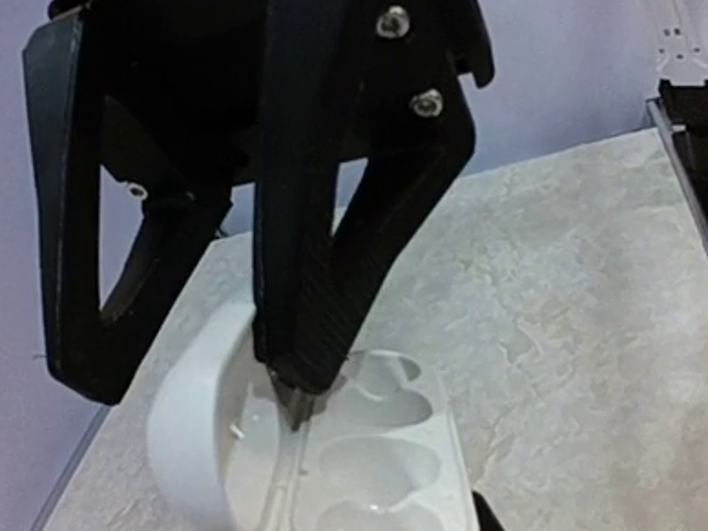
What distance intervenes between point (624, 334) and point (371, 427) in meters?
0.48

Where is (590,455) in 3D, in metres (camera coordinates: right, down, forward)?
(0.175, 0.145, 0.430)

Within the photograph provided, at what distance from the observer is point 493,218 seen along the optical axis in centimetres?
72.0

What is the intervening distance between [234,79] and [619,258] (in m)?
0.53

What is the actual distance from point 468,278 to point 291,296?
1.921 feet

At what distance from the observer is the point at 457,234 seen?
72.7cm

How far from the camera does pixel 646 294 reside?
0.52 m

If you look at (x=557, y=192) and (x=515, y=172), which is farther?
(x=515, y=172)

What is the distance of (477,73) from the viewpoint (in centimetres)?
14.5

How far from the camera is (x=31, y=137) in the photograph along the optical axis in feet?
0.37

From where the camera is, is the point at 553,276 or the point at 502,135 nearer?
the point at 553,276

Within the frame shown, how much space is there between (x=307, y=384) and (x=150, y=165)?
0.248 ft

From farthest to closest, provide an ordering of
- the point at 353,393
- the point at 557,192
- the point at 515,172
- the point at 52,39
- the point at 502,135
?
the point at 502,135, the point at 515,172, the point at 557,192, the point at 52,39, the point at 353,393

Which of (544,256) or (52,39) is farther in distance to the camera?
(544,256)

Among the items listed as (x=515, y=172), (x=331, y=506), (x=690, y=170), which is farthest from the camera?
(x=515, y=172)

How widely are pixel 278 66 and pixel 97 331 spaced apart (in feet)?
0.19

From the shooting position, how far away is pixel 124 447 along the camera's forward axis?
2.198 feet

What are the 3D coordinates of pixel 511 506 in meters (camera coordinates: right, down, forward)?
(0.114, 0.179, 0.426)

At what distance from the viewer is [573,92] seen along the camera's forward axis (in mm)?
776

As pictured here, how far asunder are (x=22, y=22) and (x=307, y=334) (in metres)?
0.88

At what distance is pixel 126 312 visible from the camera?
11.6 cm

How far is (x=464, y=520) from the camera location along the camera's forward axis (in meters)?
0.07

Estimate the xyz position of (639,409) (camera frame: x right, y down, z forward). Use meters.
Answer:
(0.218, 0.115, 0.438)
